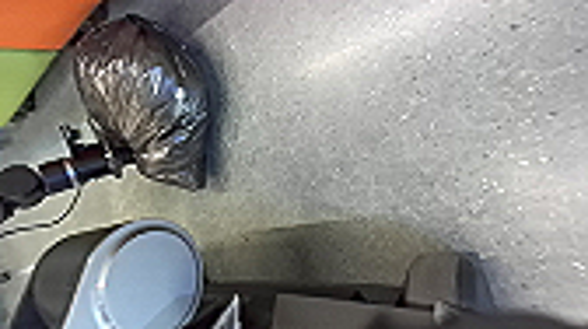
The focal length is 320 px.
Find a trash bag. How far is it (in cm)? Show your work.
Location: (141, 85)
Edges: (85, 101), (204, 101)
Apparent size = 204 - 85 = 119 px
Actual size: about 21.5 cm
Distance from the camera = focal length * actual size / apparent size = 320 * 21.5 / 119 = 57.8 cm
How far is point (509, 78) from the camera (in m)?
0.35
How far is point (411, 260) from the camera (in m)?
0.45
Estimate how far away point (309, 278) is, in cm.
56.5
